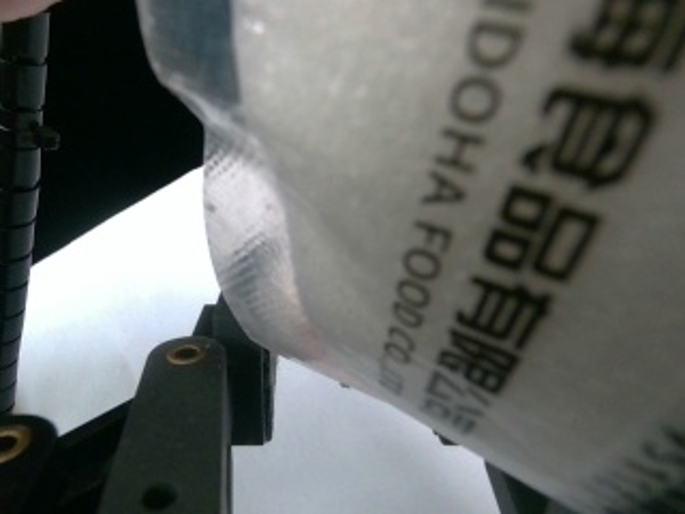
What's the depth of the packet at <510, 215> in this frame?
A. 2.4 inches
B. 1.7 inches
B
Is it pixel <191, 345> or pixel <133, 309> that's farther from the camera?
A. pixel <191, 345>
B. pixel <133, 309>
B
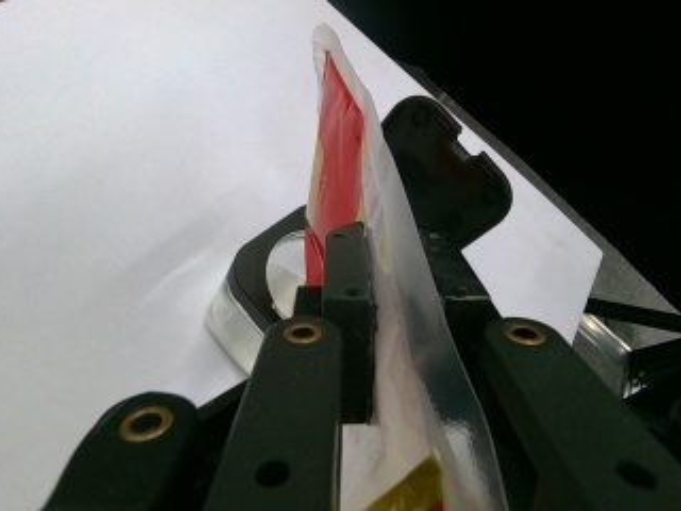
What's the depth of the white sheet at <47, 213> in this frame?
A. 6.4 inches
B. 3.9 inches
C. 10.7 inches
C
Is it pixel <435, 47> or pixel <222, 343> that's farther from the camera?
A. pixel <222, 343>
B. pixel <435, 47>
B
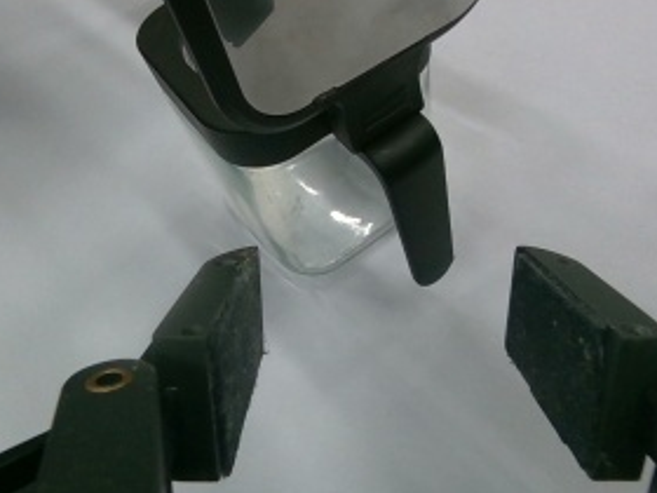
What's the depth of pixel <198, 468> in this frame?
A. 2.0 inches
B. 2.9 inches
C. 1.4 inches
B
